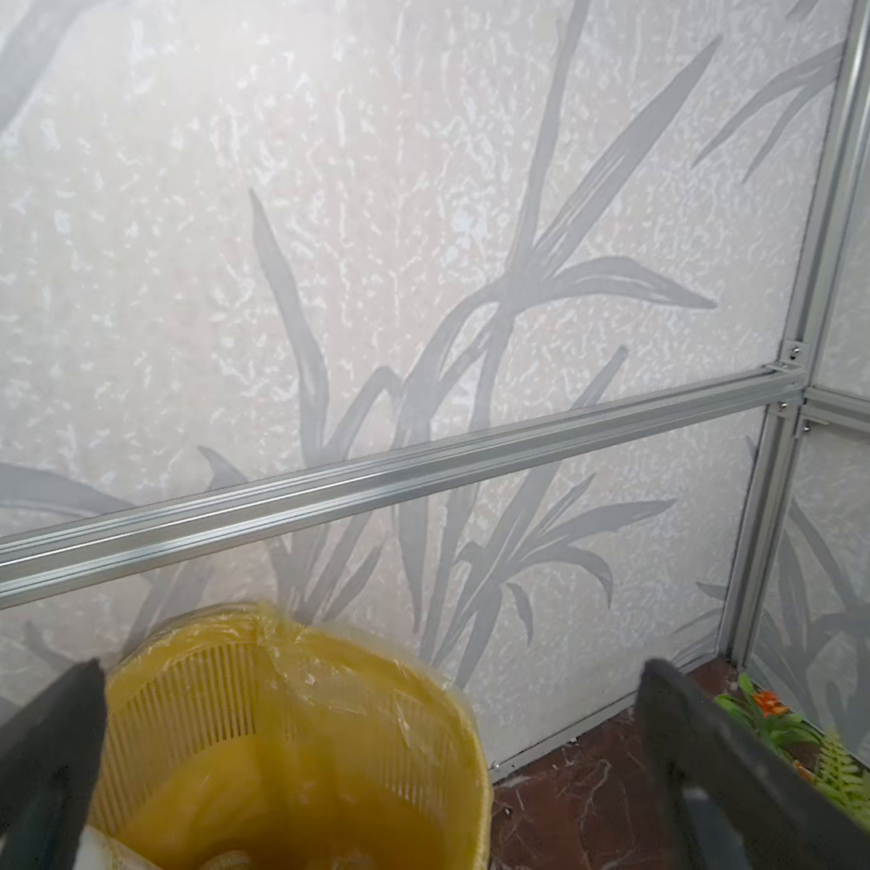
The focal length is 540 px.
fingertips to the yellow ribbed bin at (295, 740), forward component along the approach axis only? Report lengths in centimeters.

19.4 cm

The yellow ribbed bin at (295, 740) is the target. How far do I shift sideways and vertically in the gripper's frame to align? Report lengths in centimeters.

left by 5.4 cm, down by 32.1 cm

